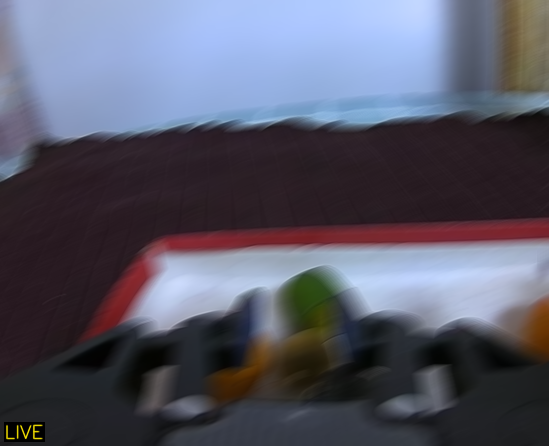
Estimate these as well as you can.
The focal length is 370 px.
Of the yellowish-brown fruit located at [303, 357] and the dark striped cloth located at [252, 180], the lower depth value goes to the yellowish-brown fruit.
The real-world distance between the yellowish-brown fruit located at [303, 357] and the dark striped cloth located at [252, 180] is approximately 212 millimetres.
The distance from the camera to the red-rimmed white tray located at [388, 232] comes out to 200 millimetres.
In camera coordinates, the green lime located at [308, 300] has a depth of 176 millimetres.
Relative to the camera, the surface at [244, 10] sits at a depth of 645 millimetres.
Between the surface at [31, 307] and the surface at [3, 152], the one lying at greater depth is the surface at [3, 152].
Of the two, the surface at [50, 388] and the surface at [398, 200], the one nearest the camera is the surface at [50, 388].
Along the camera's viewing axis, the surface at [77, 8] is 685 millimetres out.
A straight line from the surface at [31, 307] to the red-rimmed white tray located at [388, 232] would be 270 millimetres long.
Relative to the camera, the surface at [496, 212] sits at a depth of 246 millimetres.
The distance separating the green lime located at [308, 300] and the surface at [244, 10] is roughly 665 millimetres.
